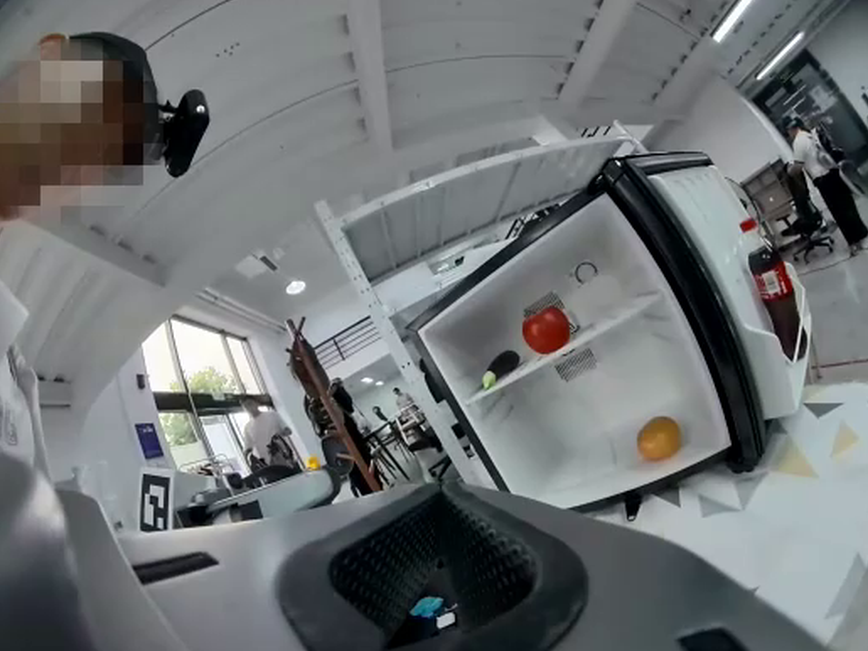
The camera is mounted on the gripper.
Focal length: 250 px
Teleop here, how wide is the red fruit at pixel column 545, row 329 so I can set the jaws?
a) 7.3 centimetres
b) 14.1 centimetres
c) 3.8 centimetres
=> a) 7.3 centimetres
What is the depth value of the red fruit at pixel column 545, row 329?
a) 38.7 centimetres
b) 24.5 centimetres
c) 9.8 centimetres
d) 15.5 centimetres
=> a) 38.7 centimetres
